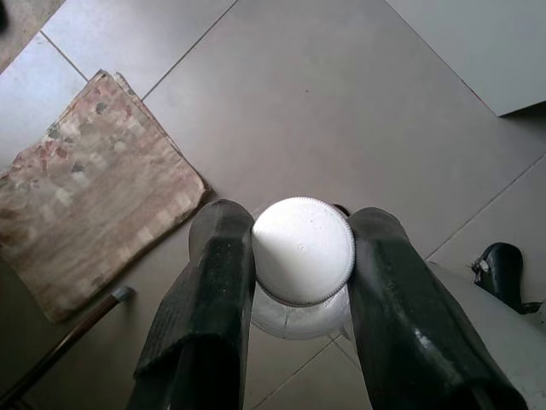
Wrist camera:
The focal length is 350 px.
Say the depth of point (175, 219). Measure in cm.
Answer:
~66.8 cm.
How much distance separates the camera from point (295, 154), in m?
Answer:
~0.647 m.
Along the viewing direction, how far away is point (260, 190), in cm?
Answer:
~65.6 cm.
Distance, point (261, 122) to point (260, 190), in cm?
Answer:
~12.6 cm.
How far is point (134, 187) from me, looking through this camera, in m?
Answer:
~0.674 m.
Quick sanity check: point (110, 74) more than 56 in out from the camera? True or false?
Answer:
False.
